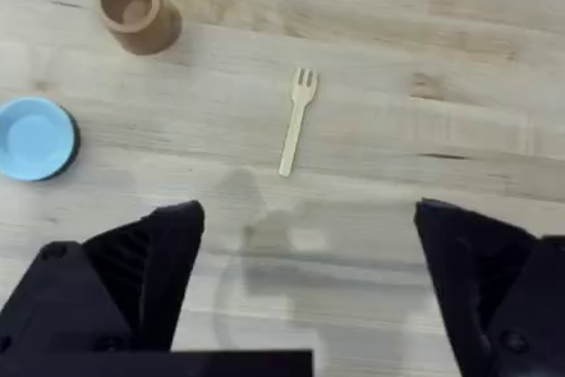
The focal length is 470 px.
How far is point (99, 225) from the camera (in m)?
0.446
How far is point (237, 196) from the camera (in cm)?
46.0
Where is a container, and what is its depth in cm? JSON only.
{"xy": [134, 10], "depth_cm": 44.4}
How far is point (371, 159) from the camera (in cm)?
47.5
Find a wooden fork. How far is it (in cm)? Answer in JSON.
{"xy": [297, 119], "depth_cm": 46.8}
